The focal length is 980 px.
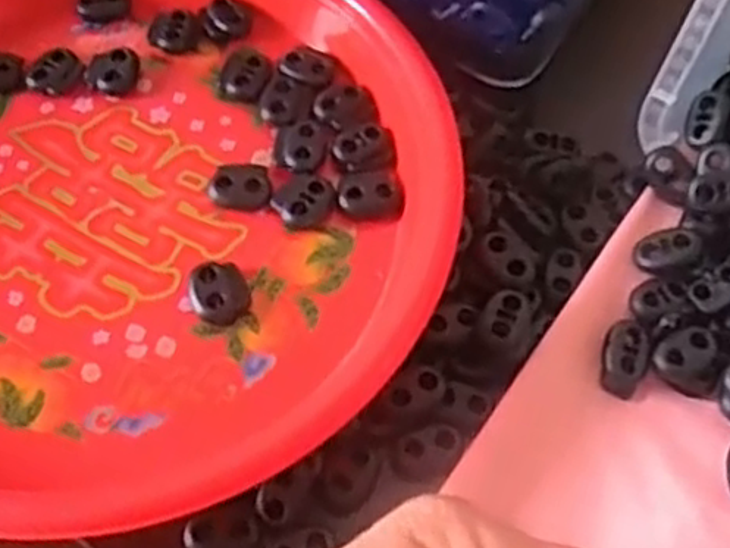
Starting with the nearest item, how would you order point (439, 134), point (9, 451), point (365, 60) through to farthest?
point (9, 451) < point (439, 134) < point (365, 60)

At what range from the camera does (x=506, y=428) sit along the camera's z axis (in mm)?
305

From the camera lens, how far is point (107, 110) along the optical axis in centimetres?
35.7

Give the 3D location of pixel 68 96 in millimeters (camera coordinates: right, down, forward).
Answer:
(-111, -67, 358)

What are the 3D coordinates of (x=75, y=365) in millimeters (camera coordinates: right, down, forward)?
(-93, 29, 307)

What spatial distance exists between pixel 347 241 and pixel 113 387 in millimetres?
91

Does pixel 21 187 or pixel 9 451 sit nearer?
pixel 9 451

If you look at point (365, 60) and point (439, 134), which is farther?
point (365, 60)

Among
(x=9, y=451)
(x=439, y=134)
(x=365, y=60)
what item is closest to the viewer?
(x=9, y=451)

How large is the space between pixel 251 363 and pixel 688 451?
0.138 m

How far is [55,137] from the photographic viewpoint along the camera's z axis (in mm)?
350

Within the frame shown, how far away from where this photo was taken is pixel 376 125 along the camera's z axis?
0.352m

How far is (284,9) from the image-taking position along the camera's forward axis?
377 millimetres

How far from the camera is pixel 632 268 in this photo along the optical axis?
0.332 meters

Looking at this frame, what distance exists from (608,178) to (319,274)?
11.2cm

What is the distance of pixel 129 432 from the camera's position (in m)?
0.298

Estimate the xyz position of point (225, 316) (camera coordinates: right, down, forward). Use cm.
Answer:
(-4.5, 1.4, 31.3)

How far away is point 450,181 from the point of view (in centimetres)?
31.7

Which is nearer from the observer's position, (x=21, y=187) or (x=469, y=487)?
(x=469, y=487)

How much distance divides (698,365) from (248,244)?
0.149 metres

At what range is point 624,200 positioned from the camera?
0.351 m

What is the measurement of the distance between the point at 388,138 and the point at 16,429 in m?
0.159

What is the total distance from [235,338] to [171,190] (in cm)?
6.3
